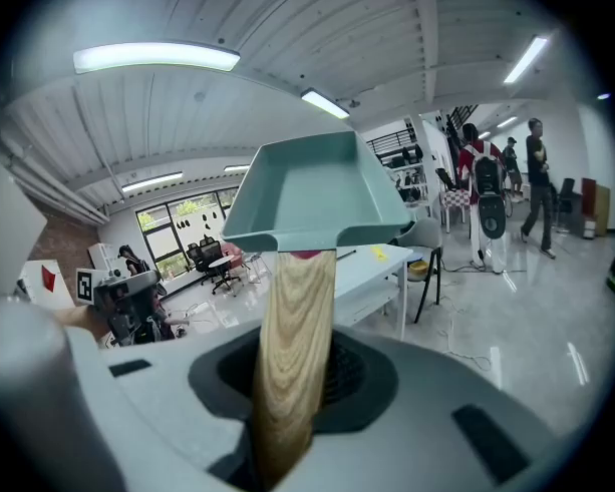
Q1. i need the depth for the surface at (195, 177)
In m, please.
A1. around 3.56 metres

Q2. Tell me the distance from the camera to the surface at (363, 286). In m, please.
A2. around 0.65 metres

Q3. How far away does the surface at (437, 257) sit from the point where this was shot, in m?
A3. around 1.02 metres

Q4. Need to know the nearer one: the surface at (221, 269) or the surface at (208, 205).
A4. the surface at (221, 269)

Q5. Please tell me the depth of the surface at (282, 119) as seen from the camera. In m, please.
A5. around 2.40 metres

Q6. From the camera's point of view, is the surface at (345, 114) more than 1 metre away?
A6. yes

